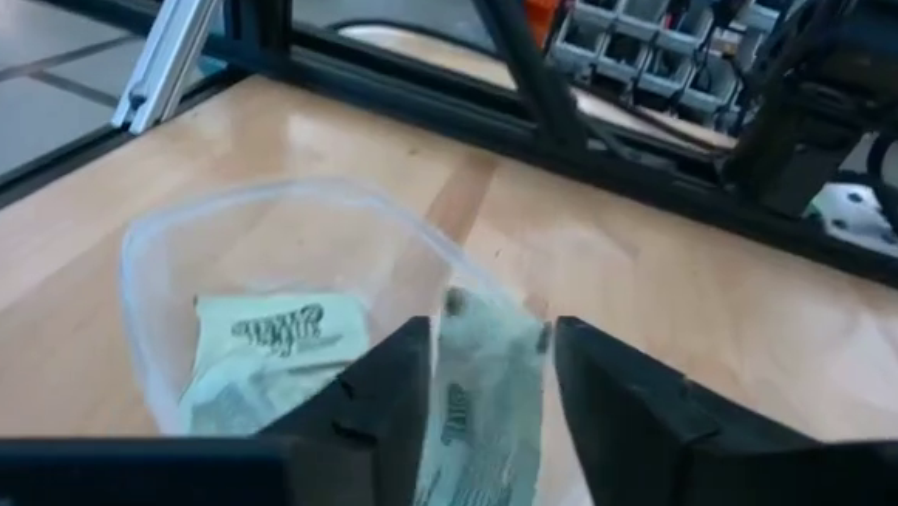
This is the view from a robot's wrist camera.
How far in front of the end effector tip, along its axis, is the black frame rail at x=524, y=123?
~24.4 centimetres.
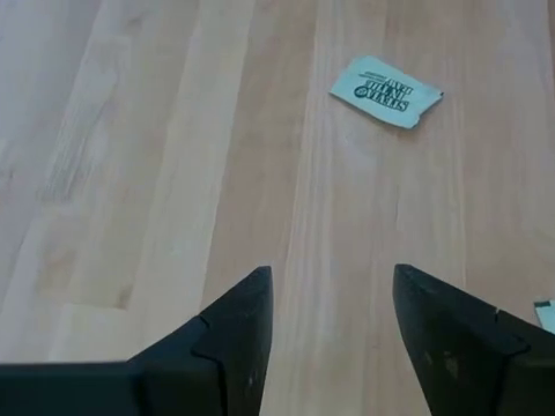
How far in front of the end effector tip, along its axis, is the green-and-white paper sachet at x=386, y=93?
~13.9 centimetres.
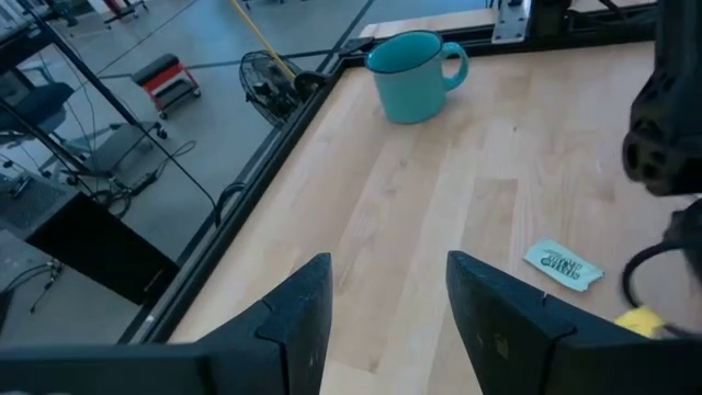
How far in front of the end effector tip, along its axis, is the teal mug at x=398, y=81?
~42.3 centimetres.
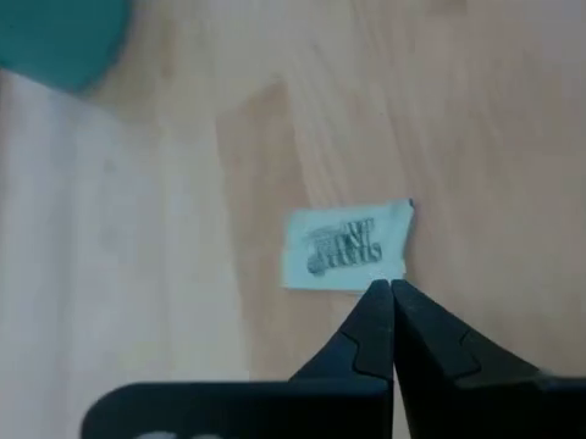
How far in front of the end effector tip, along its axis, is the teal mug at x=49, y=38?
~20.1 centimetres.
